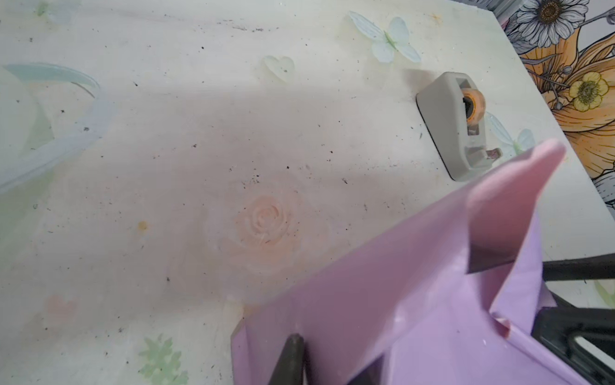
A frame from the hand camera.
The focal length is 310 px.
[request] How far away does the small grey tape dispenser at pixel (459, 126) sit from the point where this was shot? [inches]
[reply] ~13.7 in.
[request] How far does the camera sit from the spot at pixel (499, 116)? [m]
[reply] ~0.464 m.
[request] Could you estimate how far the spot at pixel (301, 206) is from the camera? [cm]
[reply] ~27.5 cm.
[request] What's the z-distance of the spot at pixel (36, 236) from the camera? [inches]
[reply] ~7.9 in.
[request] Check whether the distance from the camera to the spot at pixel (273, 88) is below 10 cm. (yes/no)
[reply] No.
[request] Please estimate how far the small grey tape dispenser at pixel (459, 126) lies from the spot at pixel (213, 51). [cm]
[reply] ~27.6 cm.
